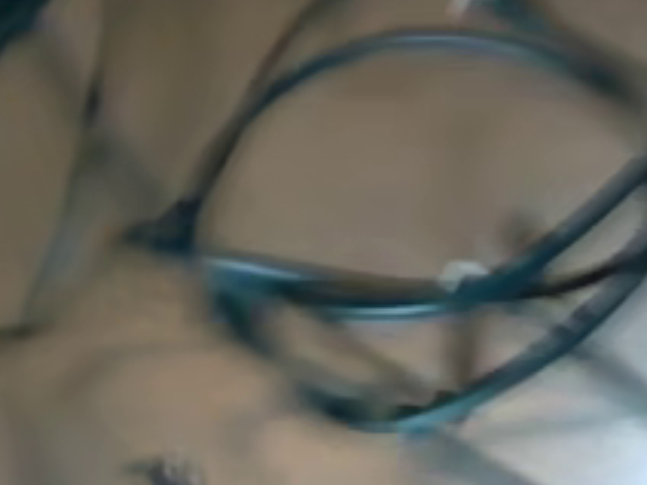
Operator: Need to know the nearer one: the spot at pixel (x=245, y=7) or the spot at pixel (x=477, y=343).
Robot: spot at pixel (x=477, y=343)
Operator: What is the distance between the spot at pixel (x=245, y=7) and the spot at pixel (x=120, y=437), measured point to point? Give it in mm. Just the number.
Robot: 211
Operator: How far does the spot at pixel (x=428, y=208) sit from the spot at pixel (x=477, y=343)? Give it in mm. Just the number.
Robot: 51
